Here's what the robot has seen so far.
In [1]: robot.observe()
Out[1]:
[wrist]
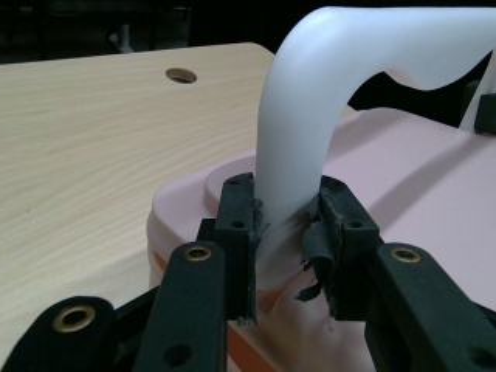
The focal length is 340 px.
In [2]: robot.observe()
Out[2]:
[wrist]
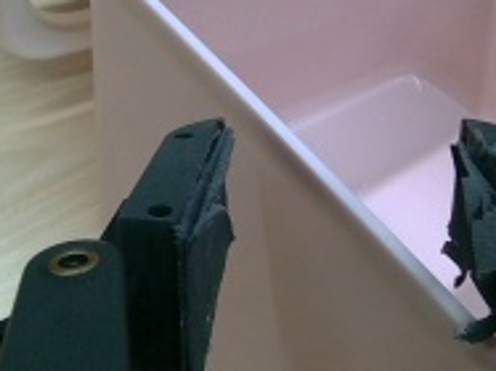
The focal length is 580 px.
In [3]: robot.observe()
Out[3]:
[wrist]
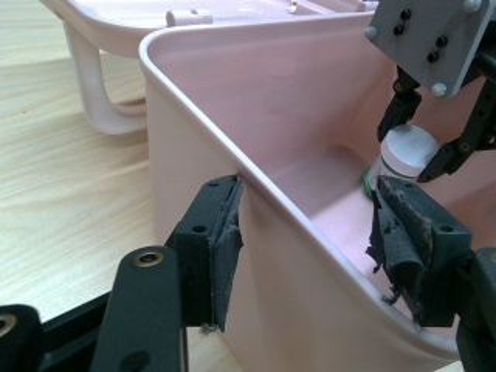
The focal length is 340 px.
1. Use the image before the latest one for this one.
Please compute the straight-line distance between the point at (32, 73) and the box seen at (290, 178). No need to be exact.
About 22 cm.
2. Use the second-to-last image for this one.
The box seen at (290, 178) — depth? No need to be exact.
About 10 cm.
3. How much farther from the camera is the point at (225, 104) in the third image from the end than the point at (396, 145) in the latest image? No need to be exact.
27 cm.
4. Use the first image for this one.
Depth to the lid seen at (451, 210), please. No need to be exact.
About 16 cm.
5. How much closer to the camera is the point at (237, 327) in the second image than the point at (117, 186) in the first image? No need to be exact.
18 cm.
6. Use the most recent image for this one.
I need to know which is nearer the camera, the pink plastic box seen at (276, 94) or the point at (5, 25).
The pink plastic box seen at (276, 94).
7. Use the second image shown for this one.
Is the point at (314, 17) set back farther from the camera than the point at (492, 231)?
Yes.
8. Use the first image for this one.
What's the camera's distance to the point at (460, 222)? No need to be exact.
About 15 cm.
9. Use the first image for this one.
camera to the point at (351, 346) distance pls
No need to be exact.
About 8 cm.
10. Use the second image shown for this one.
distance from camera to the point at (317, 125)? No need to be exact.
About 29 cm.
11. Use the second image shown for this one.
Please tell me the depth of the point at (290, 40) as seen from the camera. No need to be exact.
About 25 cm.
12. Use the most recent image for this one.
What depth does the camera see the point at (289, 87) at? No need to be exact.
About 22 cm.
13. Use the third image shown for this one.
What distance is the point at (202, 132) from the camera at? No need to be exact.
About 10 cm.
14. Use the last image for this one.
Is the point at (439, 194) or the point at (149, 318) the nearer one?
The point at (149, 318).
